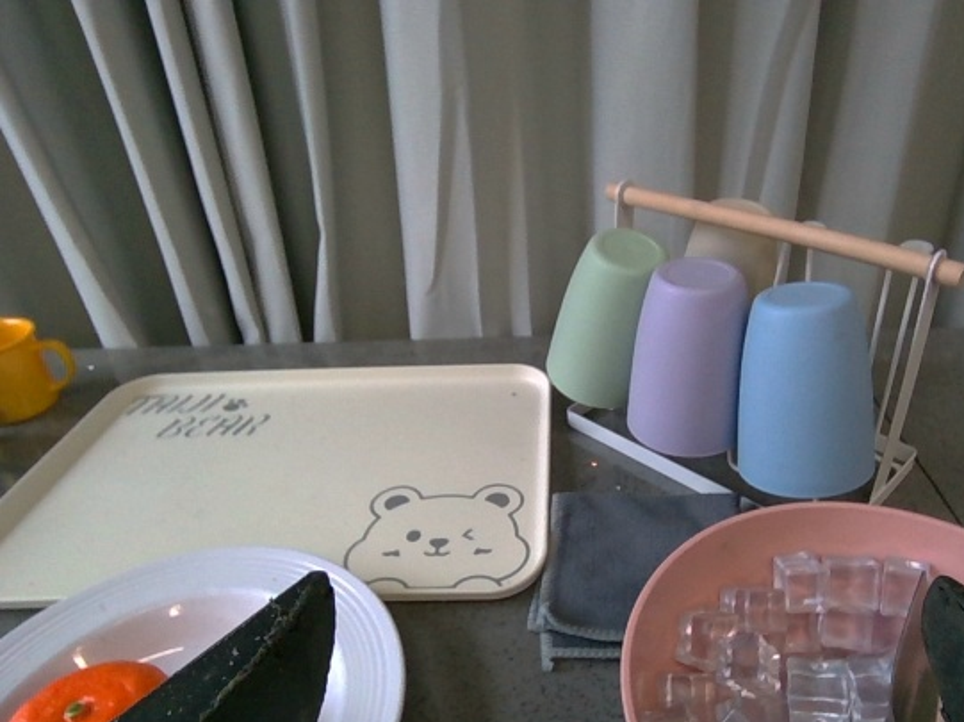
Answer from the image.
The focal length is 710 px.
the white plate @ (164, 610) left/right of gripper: left
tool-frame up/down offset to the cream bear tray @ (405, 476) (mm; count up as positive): -210
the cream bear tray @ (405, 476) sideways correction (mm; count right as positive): -127
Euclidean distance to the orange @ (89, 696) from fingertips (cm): 29
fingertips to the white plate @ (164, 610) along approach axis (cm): 20
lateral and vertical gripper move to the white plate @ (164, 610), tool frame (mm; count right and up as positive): -223, -197
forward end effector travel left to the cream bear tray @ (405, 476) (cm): 35
